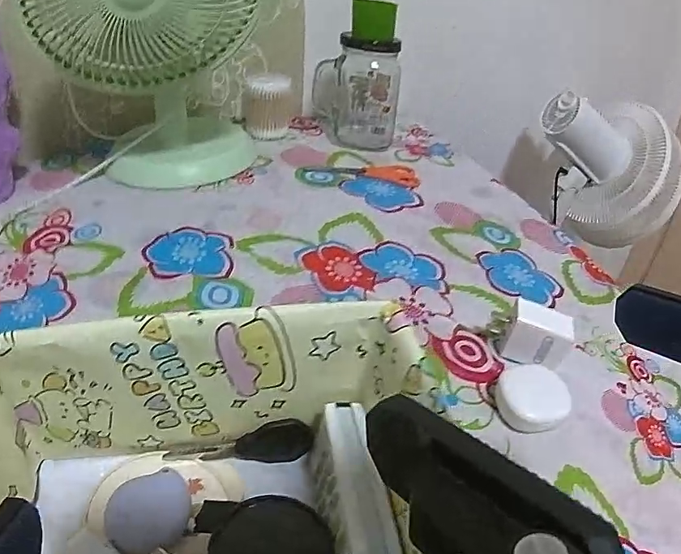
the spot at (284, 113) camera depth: 0.61m
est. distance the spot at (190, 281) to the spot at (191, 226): 0.08m
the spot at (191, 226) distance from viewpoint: 0.43m
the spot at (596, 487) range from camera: 0.27m
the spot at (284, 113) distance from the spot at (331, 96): 0.06m
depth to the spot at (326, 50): 0.66m
